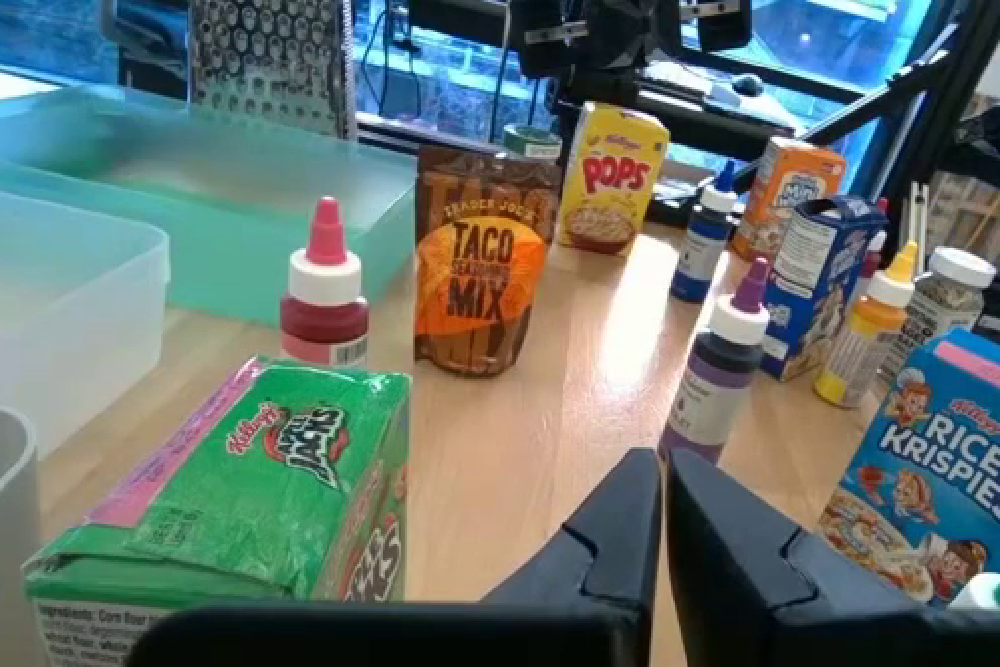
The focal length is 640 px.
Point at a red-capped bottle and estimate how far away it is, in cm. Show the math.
Pixel: (324, 316)
Opposite edges: (288, 281), (360, 281)
Span in the image = 360 - 288 = 72 px
True span: about 2.7 cm
Distance = focal length * true span / span in the image = 640 * 2.7 / 72 = 24.0 cm
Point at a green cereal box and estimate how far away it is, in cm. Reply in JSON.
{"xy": [258, 513], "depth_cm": 11.0}
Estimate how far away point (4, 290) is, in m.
0.333
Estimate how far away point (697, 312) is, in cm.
54.1
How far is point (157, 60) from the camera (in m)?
2.662
